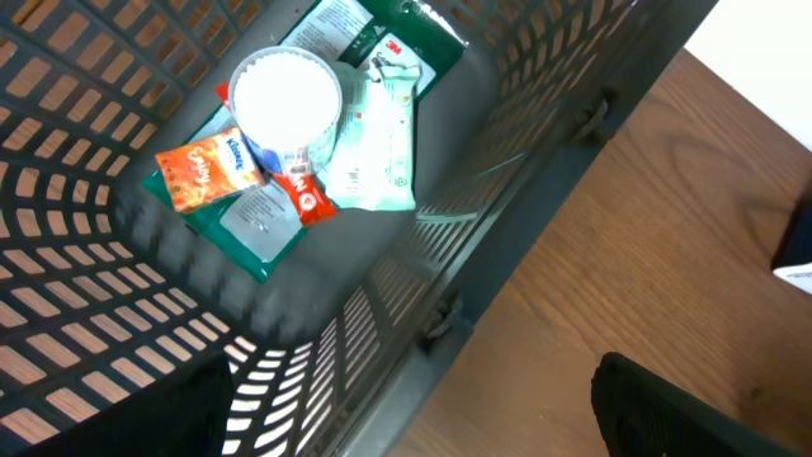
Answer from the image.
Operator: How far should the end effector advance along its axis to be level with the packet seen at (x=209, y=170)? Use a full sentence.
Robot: Along where the gripper points, the separation between its tips and the packet seen at (x=209, y=170) is 26.2 centimeters.
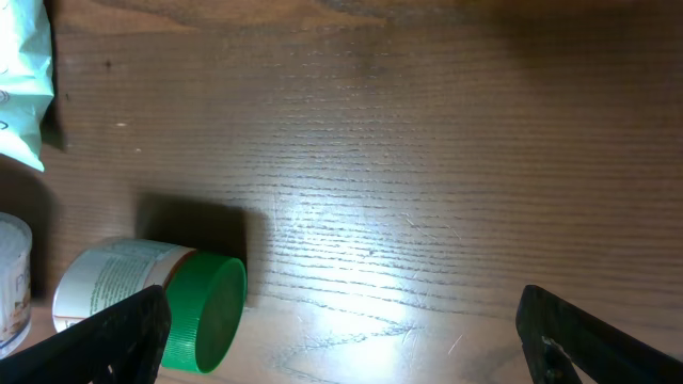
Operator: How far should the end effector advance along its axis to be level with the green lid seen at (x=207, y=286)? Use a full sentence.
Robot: Along where the gripper points, the separation between its tips and the green lid seen at (x=207, y=286) is 7.3 centimeters.
